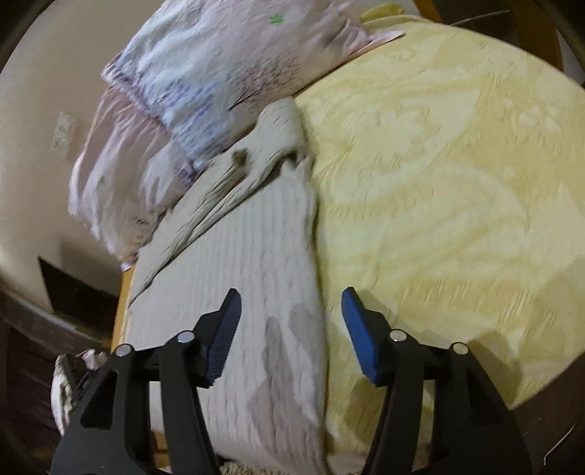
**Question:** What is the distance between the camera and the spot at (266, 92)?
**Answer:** Depth: 30.7 cm.

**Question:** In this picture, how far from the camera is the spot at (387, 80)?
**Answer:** Roughly 18.8 cm from the viewpoint.

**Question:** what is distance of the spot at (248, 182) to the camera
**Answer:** Close to 24.4 cm.

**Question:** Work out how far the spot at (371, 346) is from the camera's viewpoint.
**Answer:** Approximately 7.0 cm.

